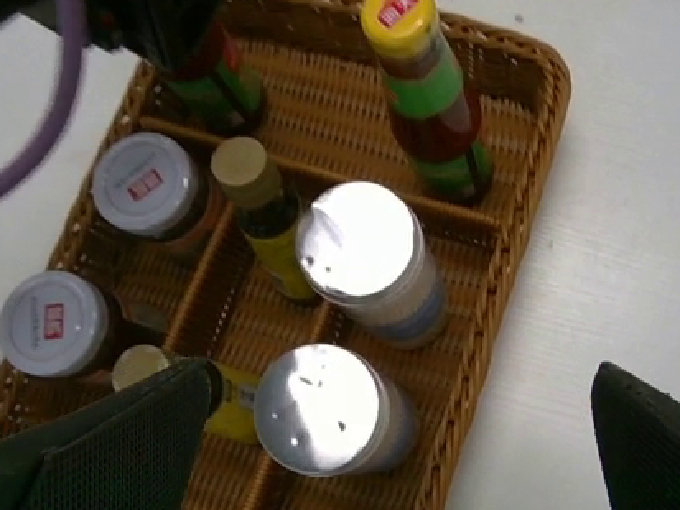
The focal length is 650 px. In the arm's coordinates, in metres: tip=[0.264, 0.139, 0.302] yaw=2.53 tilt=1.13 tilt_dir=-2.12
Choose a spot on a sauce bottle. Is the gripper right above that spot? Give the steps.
Sauce bottle: at (433, 111)
Going straight down, the gripper lands at: (467, 427)
Gap right in the picture: about -0.010 m
Gap up in the picture: about 0.155 m
Picture right, in the arm's axes = (cos(yaw), sin(yaw)) = (cos(2.53), sin(2.53)) = (-0.819, 0.574)
Picture up, in the arm's axes = (-sin(yaw), cos(yaw)) = (-0.574, -0.819)
Move = gap right * picture right + gap up * picture up = -0.010 * (-0.819, 0.574) + 0.155 * (-0.574, -0.819) = (-0.081, -0.133) m
Goal = tip + move = (0.264, 0.139) + (-0.081, -0.133) = (0.183, 0.006) m
Length of the move = sqrt((-0.081)^2 + (-0.133)^2) = 0.156 m
Lined up (within 0.02 m)? 0.156 >= 0.02, so no
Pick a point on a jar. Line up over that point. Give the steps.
Jar: at (364, 255)
Going straight down, the gripper lands at: (467, 427)
Gap right in the picture: about -0.040 m
Gap up in the picture: about 0.072 m
Picture right, in the arm's axes = (cos(yaw), sin(yaw)) = (cos(2.53), sin(2.53)) = (-0.819, 0.574)
Picture up, in the arm's axes = (-sin(yaw), cos(yaw)) = (-0.574, -0.819)
Move = gap right * picture right + gap up * picture up = -0.040 * (-0.819, 0.574) + 0.072 * (-0.574, -0.819) = (-0.009, -0.082) m
Goal = tip + move = (0.264, 0.139) + (-0.009, -0.082) = (0.255, 0.057) m
Length of the move = sqrt((-0.009)^2 + (-0.082)^2) = 0.082 m
Lined up already (within 0.02 m)? 0.082 >= 0.02, so no
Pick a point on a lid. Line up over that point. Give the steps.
Lid: at (53, 324)
Going straight down, the gripper lands at: (467, 427)
Gap right in the picture: about -0.236 m
Gap up in the picture: about 0.056 m
Picture right, in the arm's axes = (cos(yaw), sin(yaw)) = (cos(2.53), sin(2.53)) = (-0.819, 0.574)
Picture up, in the arm's axes = (-sin(yaw), cos(yaw)) = (-0.574, -0.819)
Move = gap right * picture right + gap up * picture up = -0.236 * (-0.819, 0.574) + 0.056 * (-0.574, -0.819) = (0.161, -0.181) m
Goal = tip + move = (0.264, 0.139) + (0.161, -0.181) = (0.425, -0.042) m
Length of the move = sqrt(0.161^2 + (-0.181)^2) = 0.242 m
Lined up already (within 0.02 m)? 0.242 >= 0.02, so no
